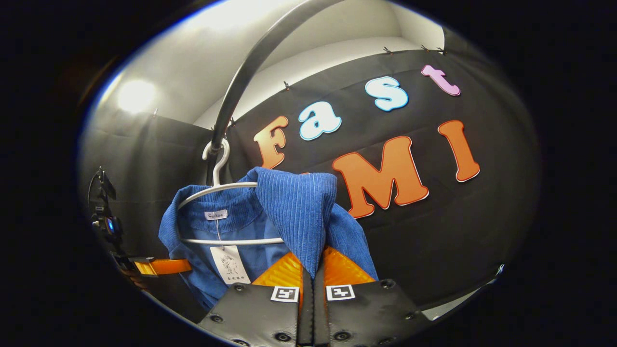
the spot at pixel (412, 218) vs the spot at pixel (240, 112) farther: The spot at pixel (240, 112).
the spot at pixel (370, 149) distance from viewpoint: 620 millimetres.
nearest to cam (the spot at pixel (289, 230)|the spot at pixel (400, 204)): The spot at pixel (289, 230).
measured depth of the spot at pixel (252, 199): 229 millimetres.
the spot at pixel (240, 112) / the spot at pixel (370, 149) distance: 1676 millimetres.
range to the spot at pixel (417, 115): 533 millimetres.
